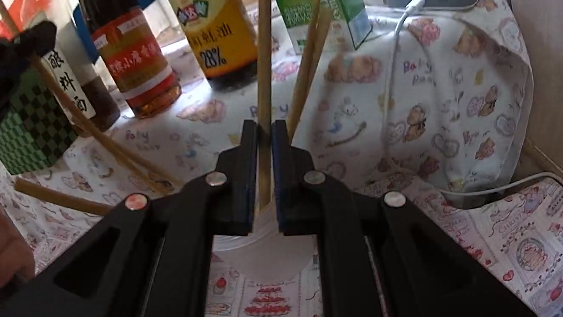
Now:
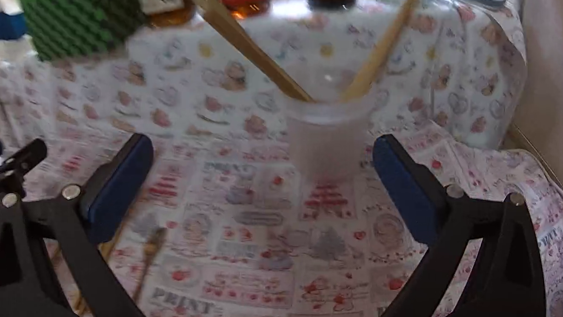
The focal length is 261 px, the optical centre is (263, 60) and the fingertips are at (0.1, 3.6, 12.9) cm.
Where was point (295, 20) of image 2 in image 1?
[188, 114]
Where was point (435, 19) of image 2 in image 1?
[376, 57]
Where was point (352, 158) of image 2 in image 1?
[299, 255]
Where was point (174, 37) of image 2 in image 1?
[93, 149]
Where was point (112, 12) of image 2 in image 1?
[40, 132]
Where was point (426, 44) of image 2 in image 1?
[373, 94]
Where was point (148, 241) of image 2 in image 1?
out of view
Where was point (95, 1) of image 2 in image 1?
[22, 127]
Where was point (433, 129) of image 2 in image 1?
[414, 190]
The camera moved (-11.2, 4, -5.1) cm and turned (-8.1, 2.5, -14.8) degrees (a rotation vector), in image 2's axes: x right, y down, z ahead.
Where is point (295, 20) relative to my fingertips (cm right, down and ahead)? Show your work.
In image 1: (188, 114)
Lens distortion: small
Without the rotation = (188, 114) rotated by (8.1, -2.5, 14.8) degrees = (170, 55)
Parallax in x = 170 - 295 = -125 px
Pixels from centre = 170 - 263 = -93 px
Depth = (focal length · move right - pixels from centre · move ahead) / parallax = (261 · (-11.2) - (-93) · (-5.1)) / (-125) = (-2923.2 - 474.3) / (-125) = -3397.5 / (-125) = 27.2 cm
Right of the camera = (x - centre x) · depth / focal length = (295 - 263) · 27.2 / 261 = 3.3 cm
Down from the camera = (y - centre y) · depth / focal length = (20 - 60) · 27.2 / 261 = -4.2 cm
From the fingertips = (right, down, depth) - fingertips = (3.3, -4.2, 27.2) - (0.1, 3.6, 12.9) = (3.2, -7.8, 14.3) cm
Between the fingers? no
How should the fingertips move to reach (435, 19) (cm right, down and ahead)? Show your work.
In image 1: (376, 57)
Lens distortion: too large to triangulate
Depth ≈ 24.6 cm
Right of the camera ≈ 19.4 cm
Down from the camera ≈ -4.6 cm
From the fingertips = (right, down, depth) - fingertips = (19.4, -4.6, 24.6) - (0.1, 3.6, 12.9) = (19.3, -8.2, 11.7) cm
Between the fingers? no
